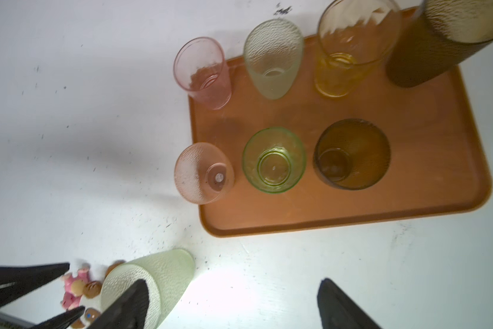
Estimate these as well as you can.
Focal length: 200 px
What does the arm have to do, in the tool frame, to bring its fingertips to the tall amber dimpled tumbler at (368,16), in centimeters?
right by 15.9 cm; up by 13.7 cm; forward by 22.1 cm
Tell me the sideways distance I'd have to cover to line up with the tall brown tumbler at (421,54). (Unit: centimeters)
right by 20.8 cm
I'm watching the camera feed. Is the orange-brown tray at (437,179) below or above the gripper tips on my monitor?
above
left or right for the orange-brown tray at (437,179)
right
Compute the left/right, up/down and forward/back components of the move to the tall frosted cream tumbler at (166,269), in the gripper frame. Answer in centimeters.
left by 8.0 cm; down by 11.9 cm; forward by 10.8 cm
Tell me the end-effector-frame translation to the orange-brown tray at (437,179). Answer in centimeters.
right by 27.0 cm; down by 3.5 cm; forward by 16.6 cm
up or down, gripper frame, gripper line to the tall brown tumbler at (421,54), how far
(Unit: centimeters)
up by 9.9 cm
